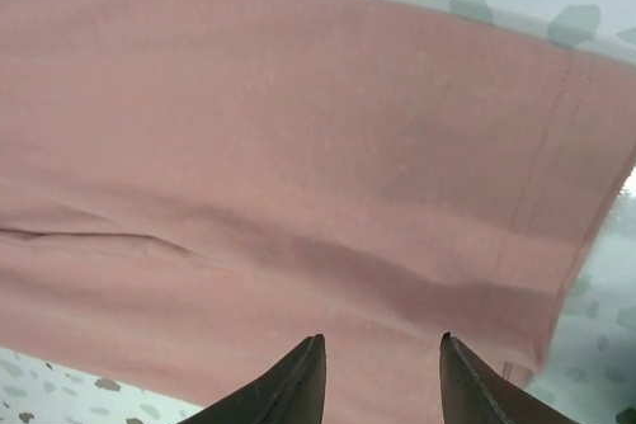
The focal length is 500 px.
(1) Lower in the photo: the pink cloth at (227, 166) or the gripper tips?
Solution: the gripper tips
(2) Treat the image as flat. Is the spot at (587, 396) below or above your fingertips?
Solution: below
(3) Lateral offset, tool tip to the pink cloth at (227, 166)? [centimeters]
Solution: left by 6.6 centimeters
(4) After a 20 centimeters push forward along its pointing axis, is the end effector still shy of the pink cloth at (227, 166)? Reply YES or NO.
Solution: NO
